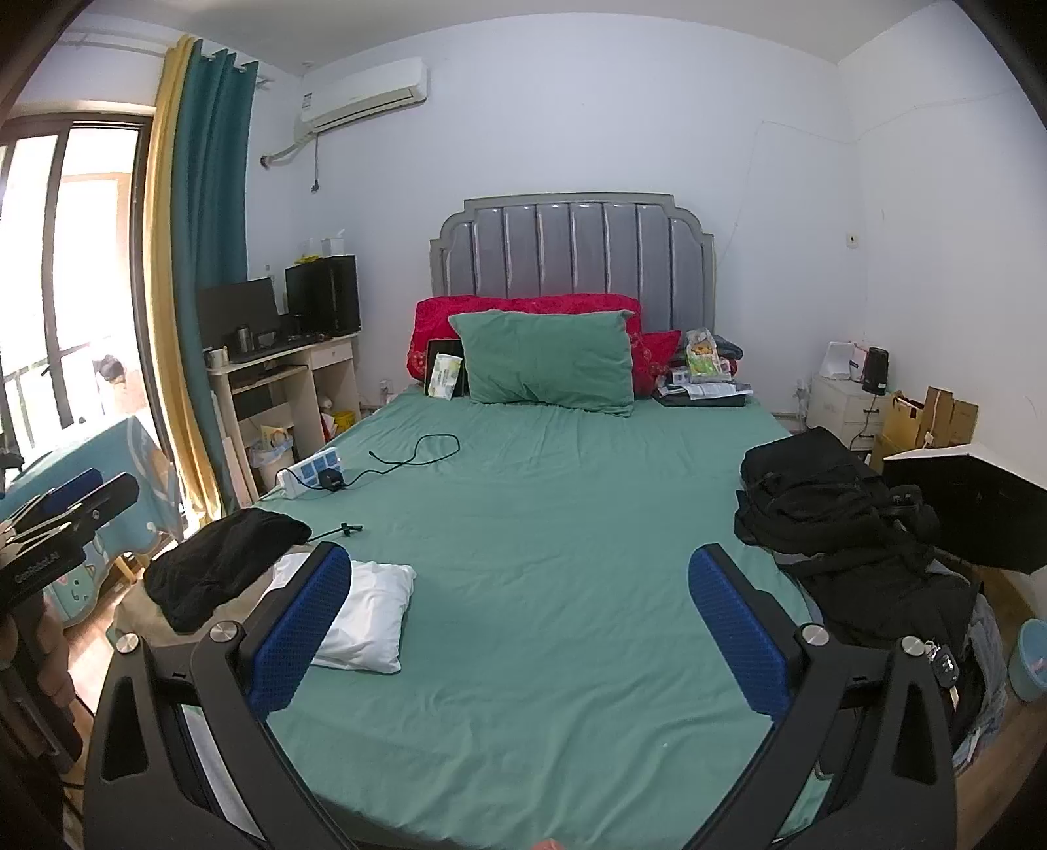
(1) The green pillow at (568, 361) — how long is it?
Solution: around 24.0 in
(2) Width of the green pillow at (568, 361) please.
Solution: Around 12.4 in across.
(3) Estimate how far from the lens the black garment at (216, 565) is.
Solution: Depth: 19.7 in.
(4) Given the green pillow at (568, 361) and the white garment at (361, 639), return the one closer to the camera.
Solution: It looks like the white garment is nearer.
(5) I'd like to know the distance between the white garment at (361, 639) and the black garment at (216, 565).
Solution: Close to 12.3 in.
